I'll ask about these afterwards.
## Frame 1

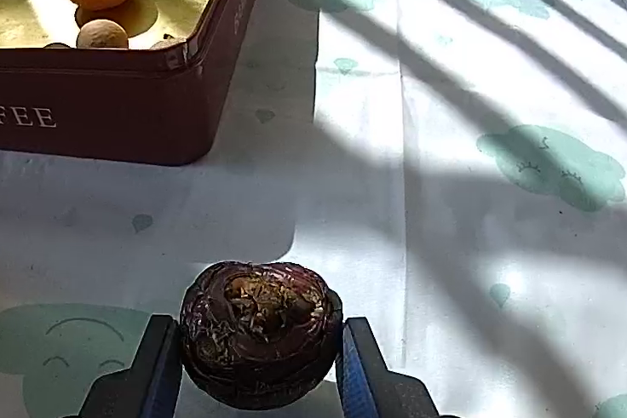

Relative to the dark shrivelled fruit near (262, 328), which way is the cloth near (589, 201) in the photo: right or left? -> Right.
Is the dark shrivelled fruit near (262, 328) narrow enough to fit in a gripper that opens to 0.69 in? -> No.
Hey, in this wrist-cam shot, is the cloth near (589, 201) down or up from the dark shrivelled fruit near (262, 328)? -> Up.
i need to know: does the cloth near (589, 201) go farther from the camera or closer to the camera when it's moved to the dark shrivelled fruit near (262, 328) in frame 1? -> Closer.
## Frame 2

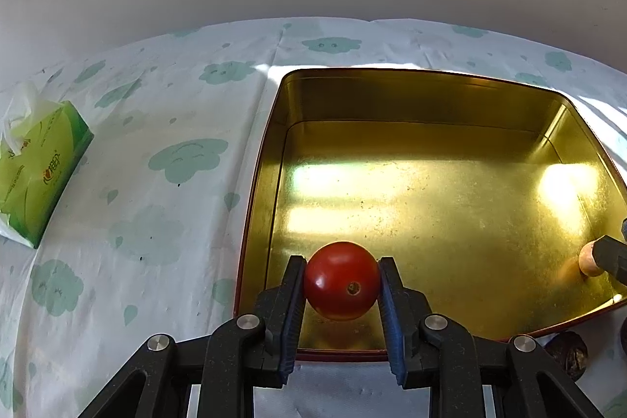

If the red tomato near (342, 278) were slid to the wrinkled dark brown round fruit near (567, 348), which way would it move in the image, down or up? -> Down.
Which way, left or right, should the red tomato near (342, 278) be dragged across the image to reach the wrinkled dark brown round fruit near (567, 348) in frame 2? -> Right.
